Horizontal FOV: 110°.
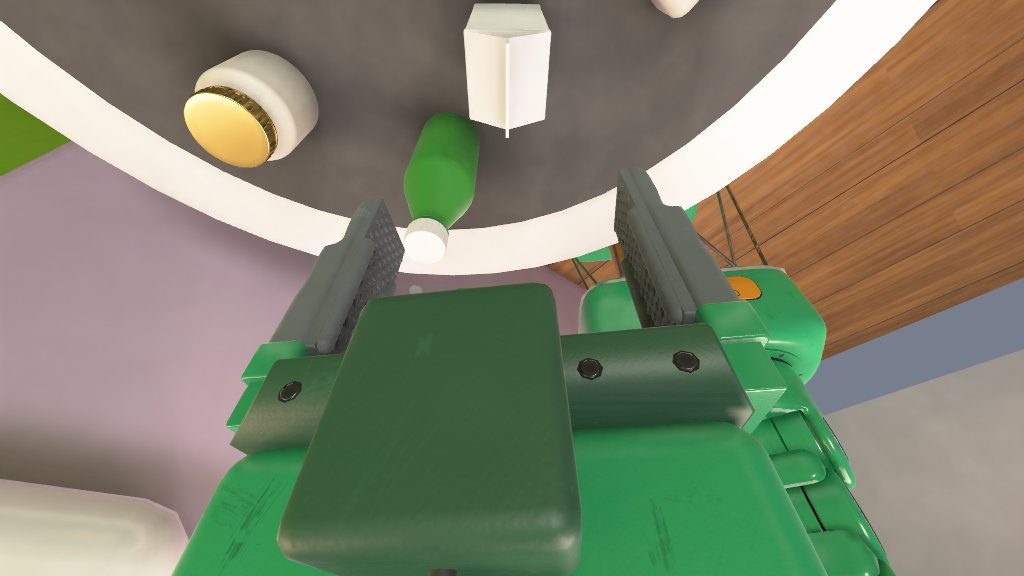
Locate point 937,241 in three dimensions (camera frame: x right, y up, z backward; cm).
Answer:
(170.3, 18.6, -144.8)

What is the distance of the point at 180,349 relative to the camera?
1.873ft

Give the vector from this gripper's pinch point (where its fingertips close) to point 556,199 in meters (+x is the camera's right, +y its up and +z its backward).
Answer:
(0.056, 0.072, -0.271)

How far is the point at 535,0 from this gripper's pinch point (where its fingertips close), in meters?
0.246

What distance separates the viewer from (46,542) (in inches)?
11.22

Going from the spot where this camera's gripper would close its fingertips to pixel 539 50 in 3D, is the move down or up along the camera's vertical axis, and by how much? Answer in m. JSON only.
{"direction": "up", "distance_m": 0.118}

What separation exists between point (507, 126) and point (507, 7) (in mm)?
125

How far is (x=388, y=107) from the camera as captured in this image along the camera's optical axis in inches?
13.83

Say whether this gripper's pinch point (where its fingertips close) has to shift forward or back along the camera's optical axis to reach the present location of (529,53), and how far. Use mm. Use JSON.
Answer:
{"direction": "forward", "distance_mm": 70}

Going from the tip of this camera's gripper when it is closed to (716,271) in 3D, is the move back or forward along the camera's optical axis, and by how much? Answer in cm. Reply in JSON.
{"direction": "back", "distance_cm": 5.9}

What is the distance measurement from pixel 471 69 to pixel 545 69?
1.92 inches

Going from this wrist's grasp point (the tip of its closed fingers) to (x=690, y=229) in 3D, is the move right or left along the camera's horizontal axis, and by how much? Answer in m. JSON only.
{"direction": "right", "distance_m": 0.058}

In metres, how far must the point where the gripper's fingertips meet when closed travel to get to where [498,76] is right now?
0.126

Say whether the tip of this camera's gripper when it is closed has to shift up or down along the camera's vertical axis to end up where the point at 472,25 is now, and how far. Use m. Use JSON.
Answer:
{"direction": "up", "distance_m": 0.139}

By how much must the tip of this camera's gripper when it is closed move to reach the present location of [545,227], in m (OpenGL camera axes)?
(0.047, 0.045, -0.307)

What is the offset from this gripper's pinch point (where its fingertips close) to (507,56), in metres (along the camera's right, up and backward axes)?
(0.002, 0.100, -0.051)

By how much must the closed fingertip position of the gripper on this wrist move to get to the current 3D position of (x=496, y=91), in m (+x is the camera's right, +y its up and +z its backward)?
(-0.006, 0.096, -0.081)

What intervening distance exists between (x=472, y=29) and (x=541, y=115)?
0.068 metres

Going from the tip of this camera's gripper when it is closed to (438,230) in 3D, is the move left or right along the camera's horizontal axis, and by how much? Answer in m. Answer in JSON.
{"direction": "left", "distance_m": 0.047}

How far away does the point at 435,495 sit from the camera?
0.037m
